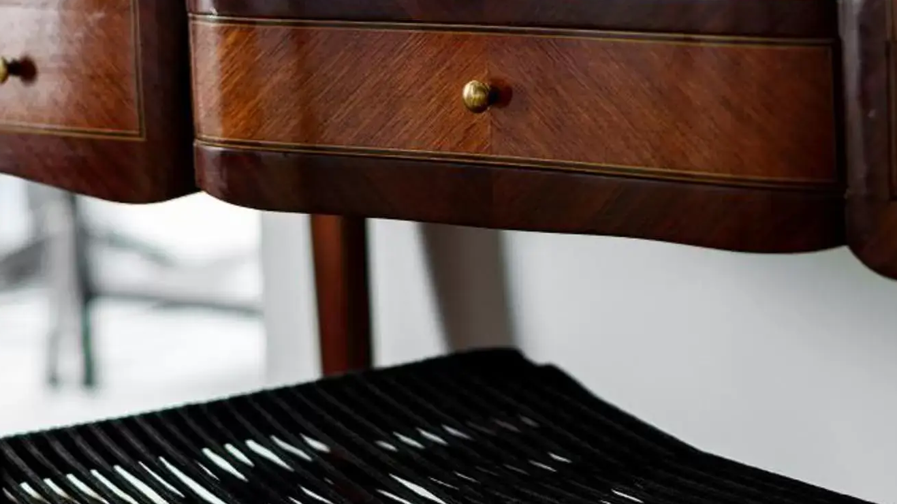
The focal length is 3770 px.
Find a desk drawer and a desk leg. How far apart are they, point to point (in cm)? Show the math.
Desk drawer: at (529, 97), depth ≈ 237.2 cm
Desk leg: at (341, 359), depth ≈ 306.1 cm
Offset across the image ≈ 26.3 cm
Depth offset = 306.1 − 237.2 = 68.9 cm
Total distance = √(offset across the image² + depth offset²) = √(26.3² + 68.9²) = 73.7 cm
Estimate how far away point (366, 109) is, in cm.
243.7
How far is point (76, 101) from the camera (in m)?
2.58
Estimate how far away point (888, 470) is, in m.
2.85
